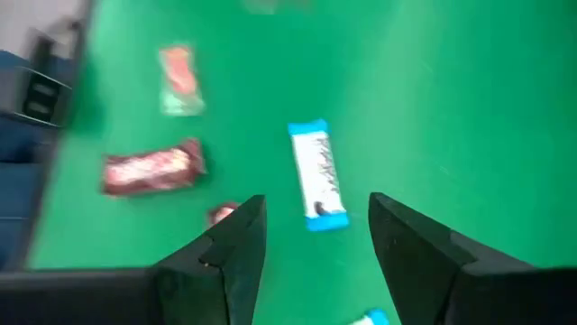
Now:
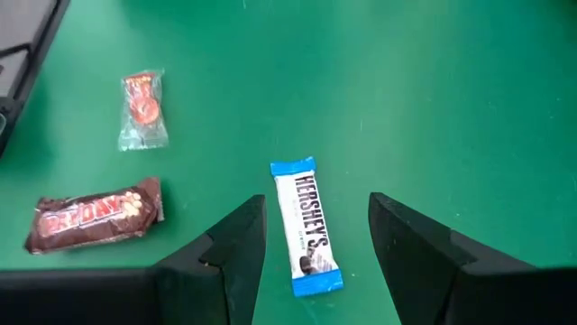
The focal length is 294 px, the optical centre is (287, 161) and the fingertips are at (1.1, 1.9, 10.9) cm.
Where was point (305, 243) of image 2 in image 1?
[318, 190]
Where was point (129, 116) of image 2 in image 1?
[169, 84]
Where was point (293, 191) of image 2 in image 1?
[308, 149]
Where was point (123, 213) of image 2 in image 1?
[173, 167]
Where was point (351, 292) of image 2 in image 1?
[355, 229]
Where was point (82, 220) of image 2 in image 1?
[141, 172]
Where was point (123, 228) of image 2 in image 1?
[175, 179]
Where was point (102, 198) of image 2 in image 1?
[154, 154]
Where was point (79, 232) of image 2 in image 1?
[140, 181]
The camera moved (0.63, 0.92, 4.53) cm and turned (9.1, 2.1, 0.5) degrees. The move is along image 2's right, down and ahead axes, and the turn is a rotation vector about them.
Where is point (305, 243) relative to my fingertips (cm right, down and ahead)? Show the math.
In image 1: (318, 190)
Lens distortion: small
Corrected for the turn = (318, 190) rotated by (-9.1, -2.1, -0.5) degrees = (308, 238)
Parallax in y = 238 - 243 = -5 px, too small to triangulate
Depth by eye: about 20.7 cm
Right of the camera = (x - centre x) * depth / focal length = (305 - 287) * 20.7 / 294 = 1.3 cm
Down from the camera = (y - centre y) * depth / focal length = (243 - 161) * 20.7 / 294 = 5.8 cm
From the fingertips = (right, down, depth) - fingertips = (1.3, 5.8, 20.7) - (1.1, 1.9, 10.9) = (0.2, 3.9, 9.8) cm
Between the fingers? no
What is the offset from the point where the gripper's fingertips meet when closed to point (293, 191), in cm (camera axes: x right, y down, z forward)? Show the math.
In image 1: (308, 149)
Lens distortion: small
Corrected for the turn = (308, 149) rotated by (-9.1, -2.1, -0.5) degrees = (297, 196)
Parallax in y = 196 - 191 = 5 px, too small to triangulate
Depth by eye: about 21.8 cm
Right of the camera = (x - centre x) * depth / focal length = (293 - 287) * 21.8 / 294 = 0.4 cm
Down from the camera = (y - centre y) * depth / focal length = (191 - 161) * 21.8 / 294 = 2.2 cm
From the fingertips = (right, down, depth) - fingertips = (0.4, 2.2, 21.8) - (1.1, 1.9, 10.9) = (-0.7, 0.3, 10.9) cm
Between the fingers? no
